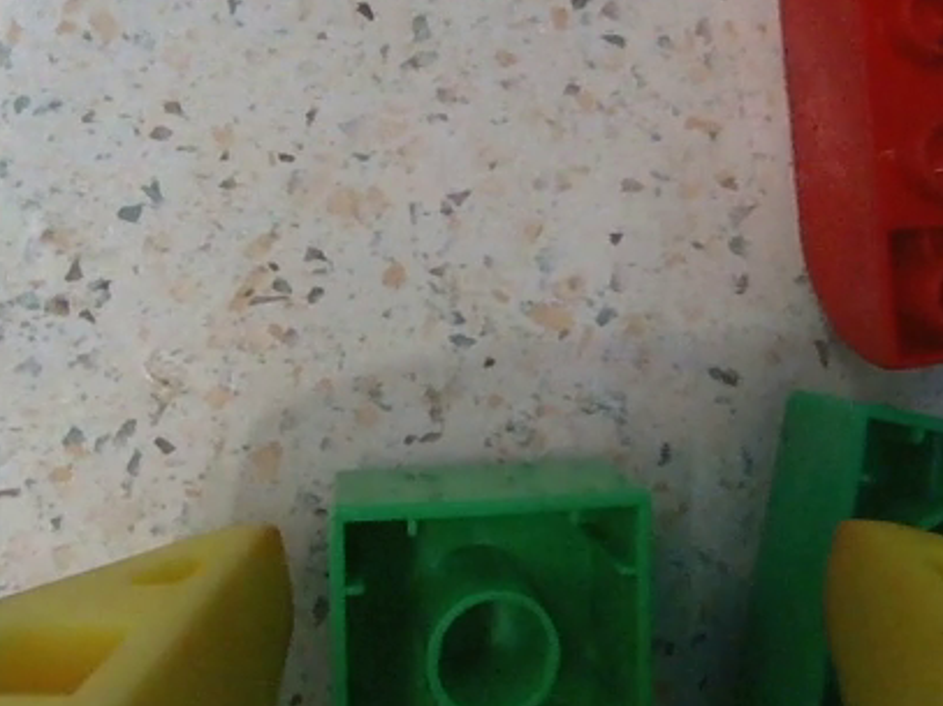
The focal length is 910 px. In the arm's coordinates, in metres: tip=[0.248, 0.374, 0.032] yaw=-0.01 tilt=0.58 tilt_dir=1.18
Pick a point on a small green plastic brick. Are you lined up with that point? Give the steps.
Small green plastic brick: pixel (487, 630)
Going straight down, the gripper lands at: (548, 560)
Gap right in the image ≈ -0.006 m
Gap up in the image ≈ -0.007 m
Image right, in the arm's axes = (cos(yaw), sin(yaw)) = (cos(-0.01), sin(-0.01)) = (1.000, -0.010)
Image up, in the arm's axes = (-sin(yaw), cos(yaw)) = (0.010, 1.000)
Move = gap right × image right + gap up × image up = -0.006 × (1.000, -0.010) + (-0.007) × (0.010, 1.000) = (-0.006, -0.007) m
New position = tip + move = (0.248, 0.374) + (-0.006, -0.007) = (0.242, 0.367) m
Length of the move = √((-0.006)² + (-0.007)²) = 0.009 m
Lined up (within 0.02 m)? 0.009 < 0.02, so yes
